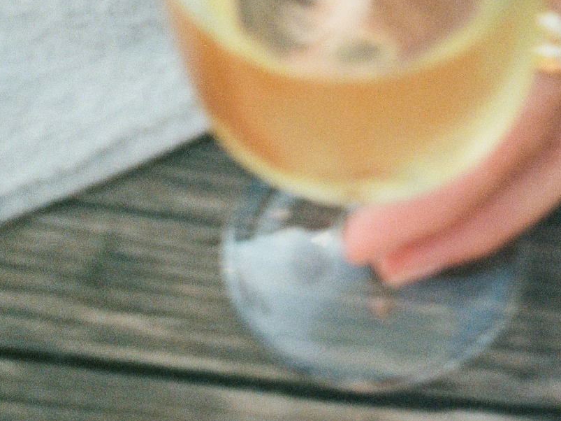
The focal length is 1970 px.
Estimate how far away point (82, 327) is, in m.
0.469
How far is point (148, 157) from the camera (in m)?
0.489
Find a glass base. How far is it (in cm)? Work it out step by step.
Location: (354, 301)
Opposite edges: (221, 258), (490, 340)
Size in pixels = sqrt((490 - 221)^2 + (340 - 258)^2) = 281 px
True size ≈ 6.9 cm
Distance from the camera = focal length * true size / size in pixels = 1970 * 6.9 / 281 = 48.4 cm
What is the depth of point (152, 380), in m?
0.463
